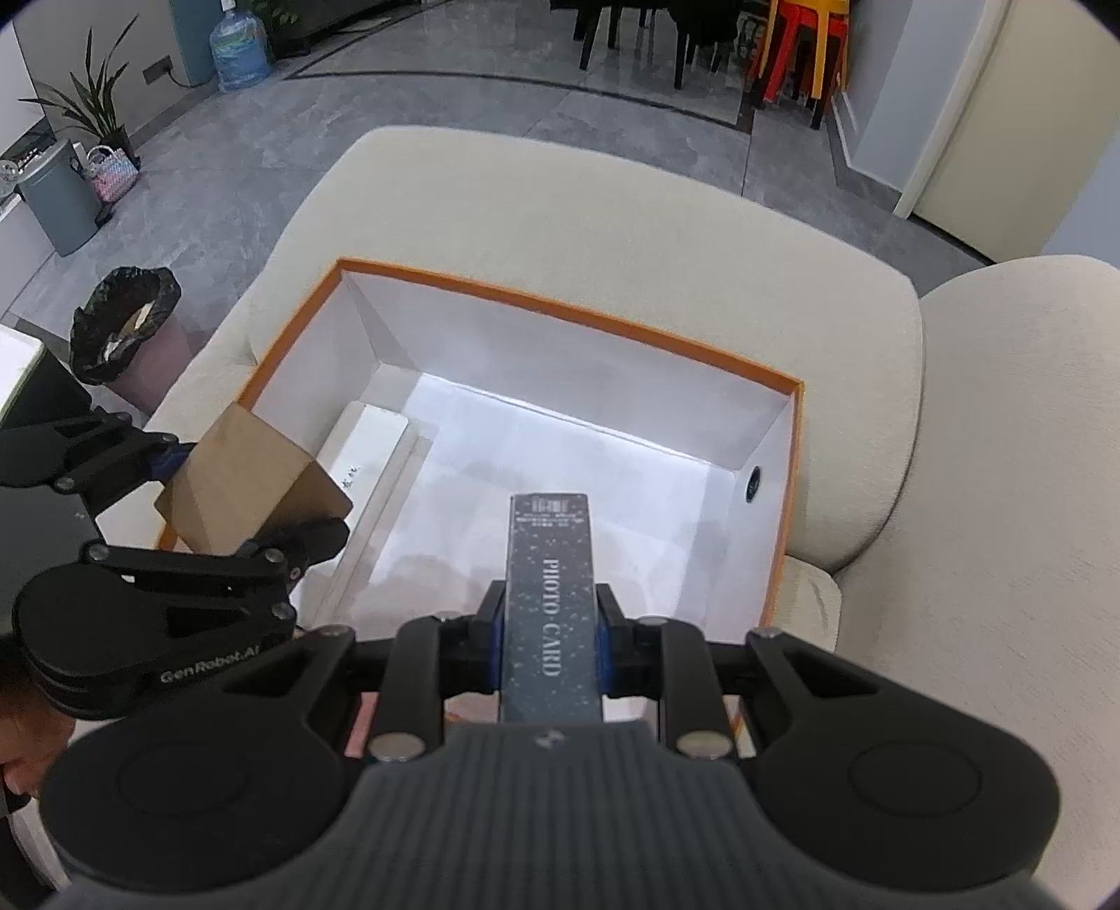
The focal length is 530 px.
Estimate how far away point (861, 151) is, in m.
1.204
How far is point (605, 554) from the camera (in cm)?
32.9
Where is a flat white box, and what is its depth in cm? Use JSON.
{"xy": [372, 445], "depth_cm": 33.1}
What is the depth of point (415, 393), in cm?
37.9
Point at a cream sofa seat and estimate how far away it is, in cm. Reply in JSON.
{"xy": [596, 204], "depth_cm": 39.3}
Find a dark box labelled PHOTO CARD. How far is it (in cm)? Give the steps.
Position in the image: (551, 596)
Edge pixels: (503, 610), (598, 608)
Span in the image = sqrt((598 - 503)**2 + (610 - 608)**2) = 95 px
Real span ~ 2.2 cm
Depth = focal length * real span / span in the image = 530 * 2.2 / 95 = 12.3 cm
